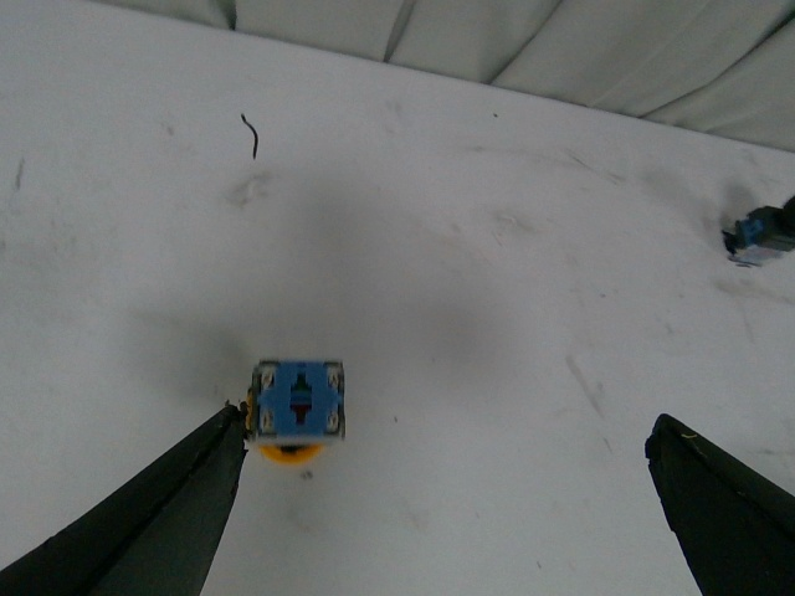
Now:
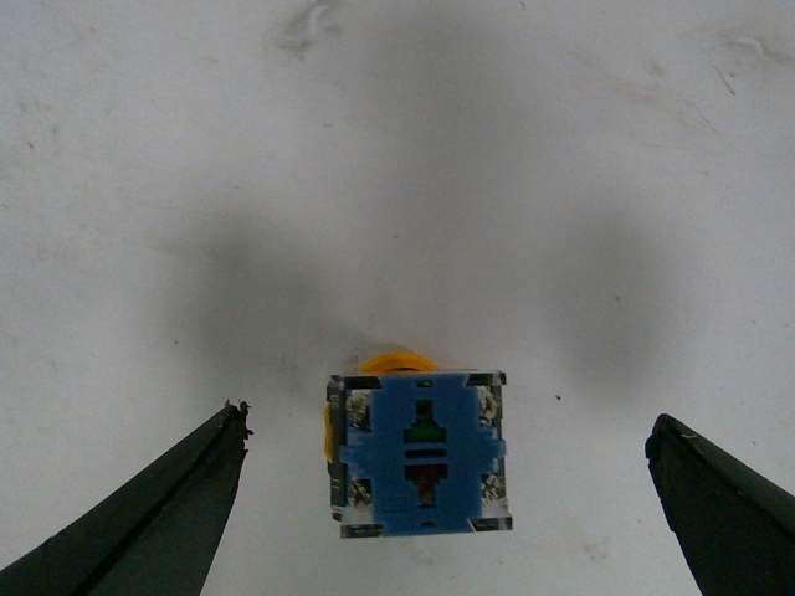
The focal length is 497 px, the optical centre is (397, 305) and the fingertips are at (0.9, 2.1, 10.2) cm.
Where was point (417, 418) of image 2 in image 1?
[298, 381]
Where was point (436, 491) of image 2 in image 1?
[305, 417]
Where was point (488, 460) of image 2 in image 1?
[332, 403]
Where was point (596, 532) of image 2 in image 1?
[420, 507]
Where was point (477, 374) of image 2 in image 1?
[328, 362]
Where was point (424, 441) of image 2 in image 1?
[300, 393]
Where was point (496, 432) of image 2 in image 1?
[337, 391]
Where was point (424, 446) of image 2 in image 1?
[300, 395]
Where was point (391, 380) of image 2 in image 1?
[285, 362]
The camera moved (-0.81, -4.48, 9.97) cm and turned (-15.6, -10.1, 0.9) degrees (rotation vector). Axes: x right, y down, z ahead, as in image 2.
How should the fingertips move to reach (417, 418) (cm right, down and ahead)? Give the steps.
Match in image 1: (298, 381)
Lens distortion: small
With the camera's turn undone = (298, 381) rotated by (15.6, 10.1, -0.9) degrees = (388, 245)
Shift in y = 245 − 418 = -173 px
Pixels from centre = 245 − 305 = -60 px
Depth = (focal length × move down − pixels from centre × move ahead) ÷ shift = (497 × (-4.48) − (-60) × 9.97) ÷ (-173) = (-2226.56 − (-598.2)) ÷ (-173) = -1628.36 ÷ (-173) = 9.4 cm
Right of the camera = (x − centre x) × depth ÷ focal length = (417 − 397) × 9.4 ÷ 497 = 0.4 cm
Down from the camera = (y − centre y) × depth ÷ focal length = (418 − 305) × 9.4 ÷ 497 = 2.1 cm
Offset = (right, down, depth) − fingertips = (0.4, 2.1, 9.4) − (0.9, 2.1, 10.2) = (-0.5, 0.0, -0.8) cm
Is that point where the fingertips would close? yes
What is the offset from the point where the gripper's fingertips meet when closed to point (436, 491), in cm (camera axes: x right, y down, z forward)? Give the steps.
Match in image 1: (305, 417)
Lens distortion: small
With the camera's turn undone = (305, 417) rotated by (15.6, 10.1, -0.9) degrees = (396, 279)
Shift in y = 279 − 491 = -212 px
Pixels from centre = 279 − 305 = -26 px
Depth = (focal length × move down − pixels from centre × move ahead) ÷ shift = (497 × (-4.48) − (-26) × 9.97) ÷ (-212) = (-2226.56 − (-259.22)) ÷ (-212) = -1967.34 ÷ (-212) = 9.3 cm
Right of the camera = (x − centre x) × depth ÷ focal length = (436 − 397) × 9.3 ÷ 497 = 0.7 cm
Down from the camera = (y − centre y) × depth ÷ focal length = (491 − 305) × 9.3 ÷ 497 = 3.5 cm
Offset = (right, down, depth) − fingertips = (0.7, 3.5, 9.3) − (0.9, 2.1, 10.2) = (-0.2, 1.4, -0.9) cm
Is that point where the fingertips would close? yes
